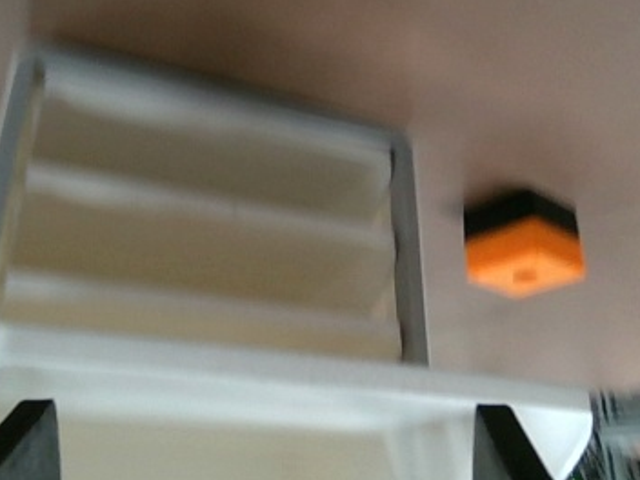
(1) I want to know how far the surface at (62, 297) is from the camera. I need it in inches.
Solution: It's 15.8 in away.
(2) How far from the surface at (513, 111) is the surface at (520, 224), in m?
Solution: It's about 0.134 m.
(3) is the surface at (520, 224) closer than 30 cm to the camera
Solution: No
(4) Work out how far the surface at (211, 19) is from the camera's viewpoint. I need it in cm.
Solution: I'd say 41.8 cm.
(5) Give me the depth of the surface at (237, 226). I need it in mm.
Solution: Roughly 475 mm from the viewpoint.
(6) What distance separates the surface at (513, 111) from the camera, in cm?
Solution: 50.2 cm, roughly.
